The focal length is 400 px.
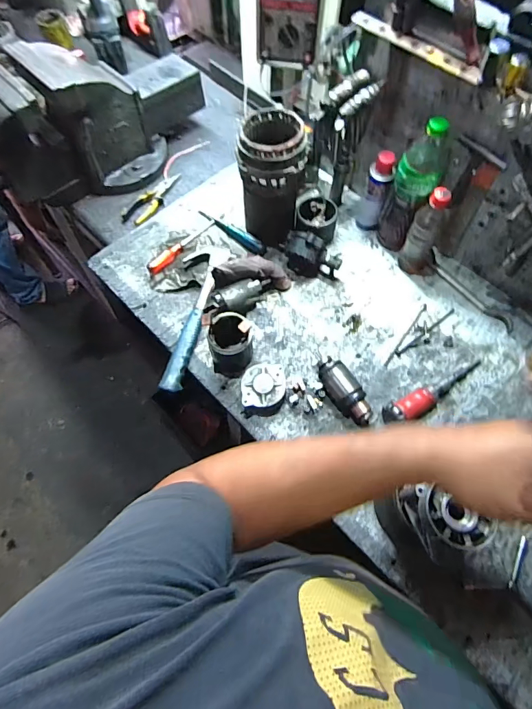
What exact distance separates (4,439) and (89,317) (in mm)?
573

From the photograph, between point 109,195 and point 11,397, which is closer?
point 109,195

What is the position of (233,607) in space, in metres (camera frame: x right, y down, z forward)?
(-0.020, 0.156, 0.244)

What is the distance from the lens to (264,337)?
0.787m

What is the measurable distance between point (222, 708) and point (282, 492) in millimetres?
183

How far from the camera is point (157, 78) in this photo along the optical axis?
96.4 cm

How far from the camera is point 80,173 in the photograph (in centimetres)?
93.3

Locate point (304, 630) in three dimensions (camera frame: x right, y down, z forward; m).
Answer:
(0.025, 0.178, 0.255)

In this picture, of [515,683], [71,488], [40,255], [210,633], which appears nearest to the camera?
[210,633]

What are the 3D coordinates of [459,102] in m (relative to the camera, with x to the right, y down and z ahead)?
(0.313, -0.408, 0.641)

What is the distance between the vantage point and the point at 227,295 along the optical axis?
76.2 cm

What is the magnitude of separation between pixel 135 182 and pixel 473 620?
1120 mm

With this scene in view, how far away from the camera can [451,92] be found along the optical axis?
2.119 feet

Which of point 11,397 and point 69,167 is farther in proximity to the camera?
point 11,397

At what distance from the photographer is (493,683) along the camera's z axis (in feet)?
1.789

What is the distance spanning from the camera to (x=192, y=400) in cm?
133.6

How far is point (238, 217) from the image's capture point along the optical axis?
3.005ft

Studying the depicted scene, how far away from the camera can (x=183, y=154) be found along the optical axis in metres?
1.058

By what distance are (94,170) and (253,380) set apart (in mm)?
649

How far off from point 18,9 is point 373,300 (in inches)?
63.12

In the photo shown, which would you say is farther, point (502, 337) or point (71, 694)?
point (502, 337)

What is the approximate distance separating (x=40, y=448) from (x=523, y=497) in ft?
5.344

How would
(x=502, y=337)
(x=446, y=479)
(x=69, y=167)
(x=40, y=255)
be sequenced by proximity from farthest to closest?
(x=40, y=255) → (x=69, y=167) → (x=502, y=337) → (x=446, y=479)
